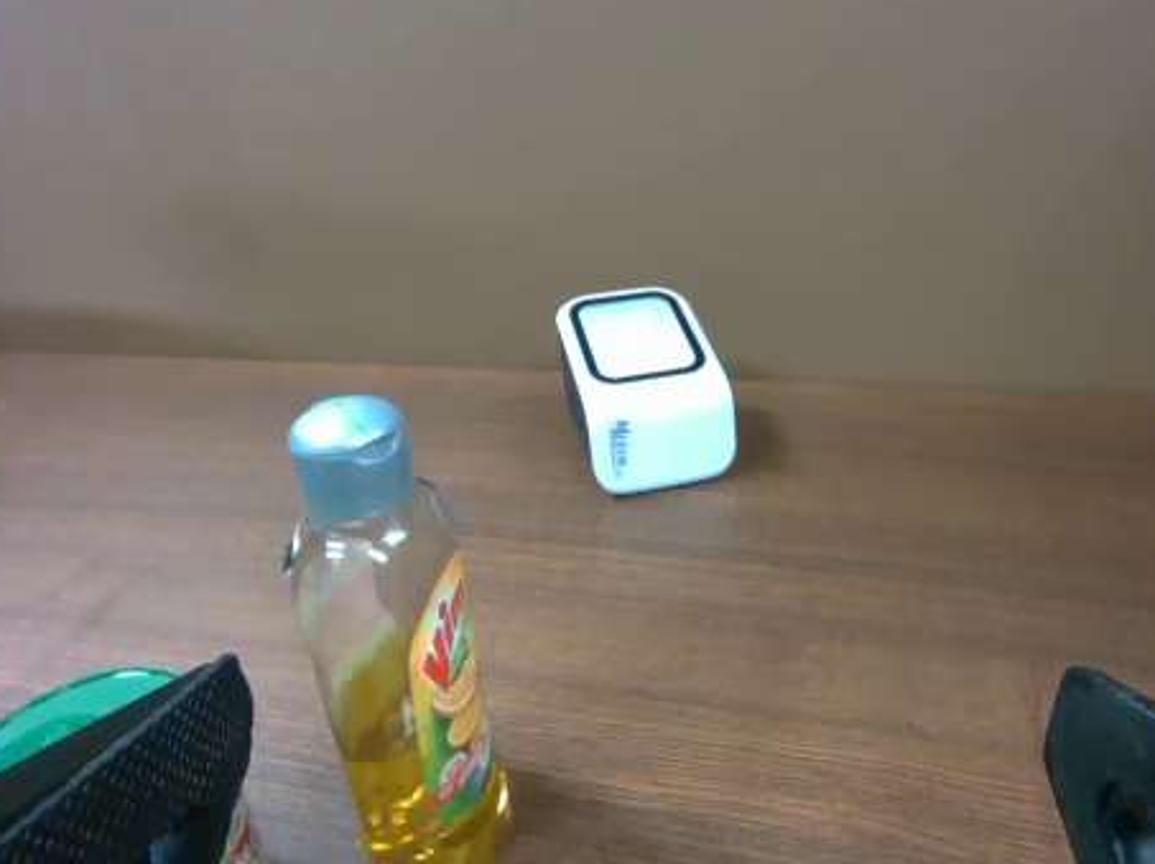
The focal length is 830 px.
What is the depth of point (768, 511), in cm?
47.2
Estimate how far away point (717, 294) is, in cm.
61.1
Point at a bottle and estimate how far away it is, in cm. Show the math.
Pixel: (370, 567)
Opposite edges: (309, 652), (466, 618)
Size in pixels = sqrt((466 - 309)**2 + (652 - 618)**2) = 161 px
Physical size ~ 4.4 cm
Distance = focal length * physical size / size in pixels = 830 * 4.4 / 161 = 22.7 cm
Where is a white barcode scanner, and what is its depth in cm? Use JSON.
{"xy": [648, 388], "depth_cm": 48.3}
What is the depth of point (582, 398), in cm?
48.2
